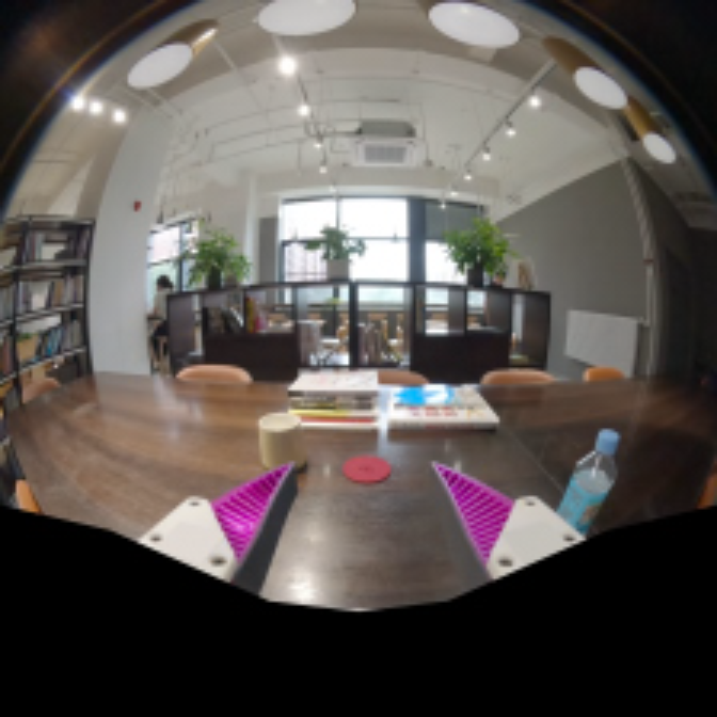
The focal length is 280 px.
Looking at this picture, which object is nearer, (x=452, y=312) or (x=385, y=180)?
(x=452, y=312)

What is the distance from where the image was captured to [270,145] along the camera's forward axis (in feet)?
12.709

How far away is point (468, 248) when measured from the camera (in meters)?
1.784

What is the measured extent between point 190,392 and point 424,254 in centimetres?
627.6

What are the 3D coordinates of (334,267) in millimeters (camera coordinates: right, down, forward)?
(-173, -628, 1873)

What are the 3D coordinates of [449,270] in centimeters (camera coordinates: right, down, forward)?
(216.2, -208.9, 624.9)

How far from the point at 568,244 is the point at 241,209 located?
6451mm

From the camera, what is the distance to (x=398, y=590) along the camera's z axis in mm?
225

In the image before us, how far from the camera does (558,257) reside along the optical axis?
11.459 ft

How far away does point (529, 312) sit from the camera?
6.722 feet

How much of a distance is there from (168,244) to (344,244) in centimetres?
669.8

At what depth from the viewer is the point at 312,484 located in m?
0.439

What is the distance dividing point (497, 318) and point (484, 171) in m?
4.800

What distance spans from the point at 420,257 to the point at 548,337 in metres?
4.907

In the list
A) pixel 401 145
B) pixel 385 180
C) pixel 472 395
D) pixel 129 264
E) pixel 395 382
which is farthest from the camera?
pixel 385 180

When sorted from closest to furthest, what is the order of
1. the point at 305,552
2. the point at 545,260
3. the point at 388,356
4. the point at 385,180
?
the point at 305,552
the point at 388,356
the point at 545,260
the point at 385,180

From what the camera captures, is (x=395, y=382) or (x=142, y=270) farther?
(x=142, y=270)

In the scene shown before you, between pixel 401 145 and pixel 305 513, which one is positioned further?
pixel 401 145

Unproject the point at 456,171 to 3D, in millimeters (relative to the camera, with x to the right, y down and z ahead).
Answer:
(2199, -4239, 5034)

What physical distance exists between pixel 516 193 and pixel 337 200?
13.409ft

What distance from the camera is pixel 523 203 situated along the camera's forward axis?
4231 millimetres

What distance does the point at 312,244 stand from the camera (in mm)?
1939

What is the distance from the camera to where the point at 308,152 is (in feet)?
14.613
